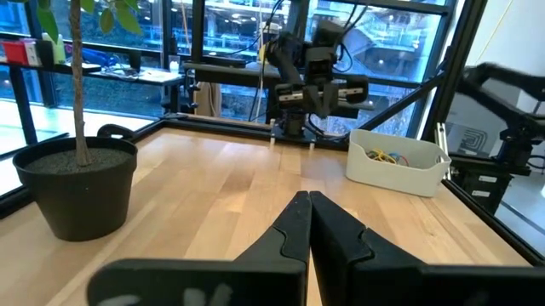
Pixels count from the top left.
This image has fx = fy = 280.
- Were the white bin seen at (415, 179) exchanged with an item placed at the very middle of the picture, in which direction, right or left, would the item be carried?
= right
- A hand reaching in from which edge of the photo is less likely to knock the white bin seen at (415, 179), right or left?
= left
